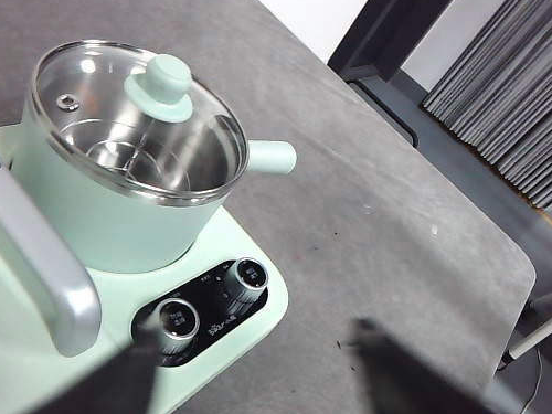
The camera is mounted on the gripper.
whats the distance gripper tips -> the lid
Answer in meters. About 0.276 meters.
